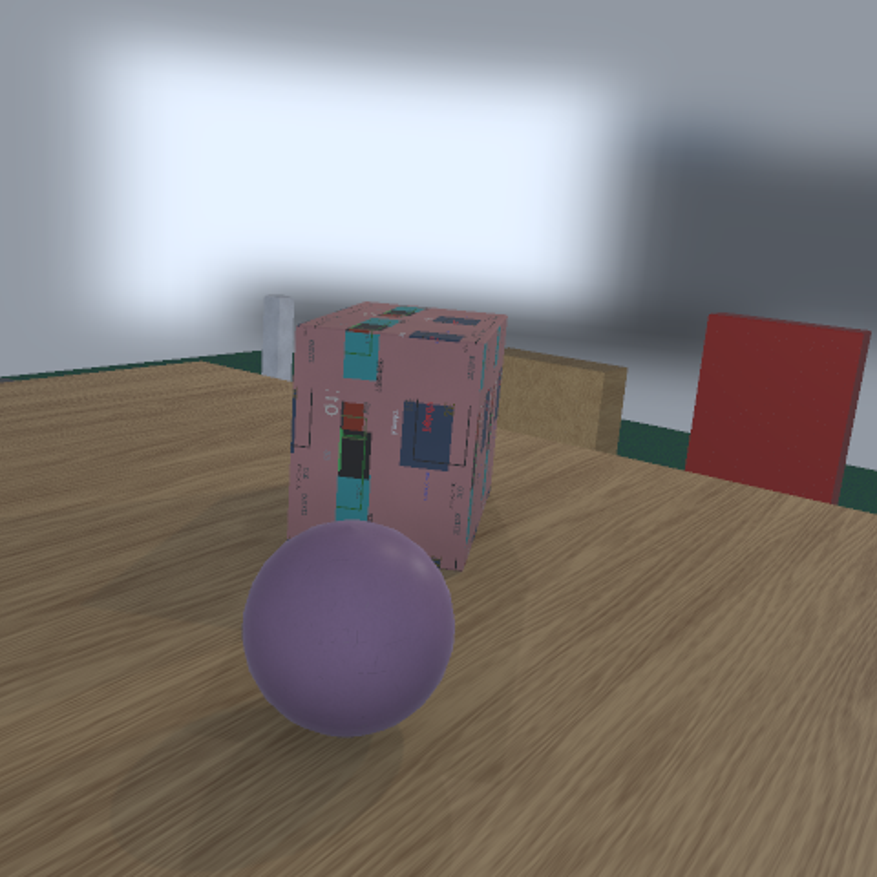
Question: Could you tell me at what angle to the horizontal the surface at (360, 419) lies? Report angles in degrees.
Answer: 90

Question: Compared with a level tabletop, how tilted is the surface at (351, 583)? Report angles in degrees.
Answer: 43

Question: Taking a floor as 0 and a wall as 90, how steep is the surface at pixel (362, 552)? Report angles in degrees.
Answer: 24

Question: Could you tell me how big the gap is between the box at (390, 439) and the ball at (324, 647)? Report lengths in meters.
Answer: 0.088

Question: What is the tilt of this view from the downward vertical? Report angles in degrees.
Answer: 76

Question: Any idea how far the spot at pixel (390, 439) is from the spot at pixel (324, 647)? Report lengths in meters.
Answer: 0.145

